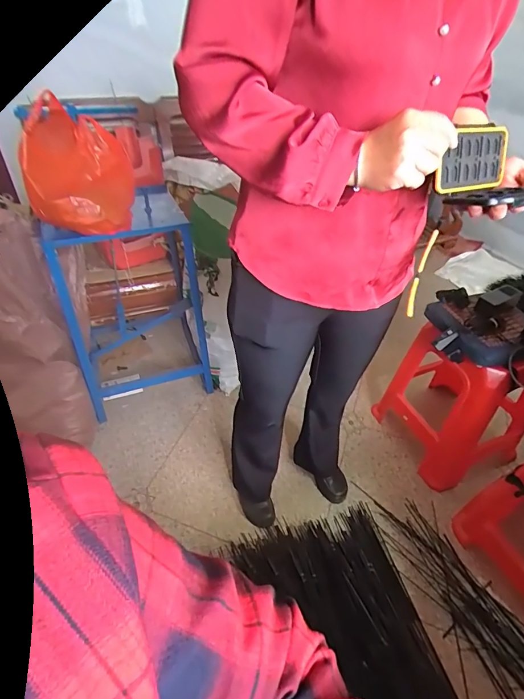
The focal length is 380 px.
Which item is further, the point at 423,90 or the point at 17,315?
the point at 17,315

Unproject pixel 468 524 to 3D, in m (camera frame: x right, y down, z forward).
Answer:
(0.636, 0.538, 1.186)

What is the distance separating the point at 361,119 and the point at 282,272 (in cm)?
23.7

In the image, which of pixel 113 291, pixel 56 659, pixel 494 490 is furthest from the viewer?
pixel 113 291

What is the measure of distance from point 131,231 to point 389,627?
127.2 cm

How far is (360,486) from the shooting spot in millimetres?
1336

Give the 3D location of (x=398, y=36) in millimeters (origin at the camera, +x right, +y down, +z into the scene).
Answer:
(150, -343, 422)

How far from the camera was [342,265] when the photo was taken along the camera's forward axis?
0.61m

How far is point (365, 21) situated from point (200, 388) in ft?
4.81

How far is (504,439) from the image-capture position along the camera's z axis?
1327 millimetres

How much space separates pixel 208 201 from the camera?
122.4 centimetres

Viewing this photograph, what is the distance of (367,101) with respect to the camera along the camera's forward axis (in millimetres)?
460

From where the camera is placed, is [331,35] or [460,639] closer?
[331,35]

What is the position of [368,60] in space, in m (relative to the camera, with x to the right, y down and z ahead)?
(0.120, -0.325, 0.432)

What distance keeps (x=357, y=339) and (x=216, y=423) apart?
847mm

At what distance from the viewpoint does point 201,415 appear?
5.190 ft

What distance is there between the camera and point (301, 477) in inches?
53.62

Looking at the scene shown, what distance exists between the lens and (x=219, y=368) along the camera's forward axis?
1690 millimetres

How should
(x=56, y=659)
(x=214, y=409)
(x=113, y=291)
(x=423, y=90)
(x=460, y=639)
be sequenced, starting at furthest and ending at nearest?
1. (x=113, y=291)
2. (x=214, y=409)
3. (x=460, y=639)
4. (x=423, y=90)
5. (x=56, y=659)

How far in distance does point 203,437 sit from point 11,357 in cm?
70.1

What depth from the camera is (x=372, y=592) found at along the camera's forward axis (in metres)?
1.03

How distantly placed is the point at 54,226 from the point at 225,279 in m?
0.58

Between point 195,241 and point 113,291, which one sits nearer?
point 195,241
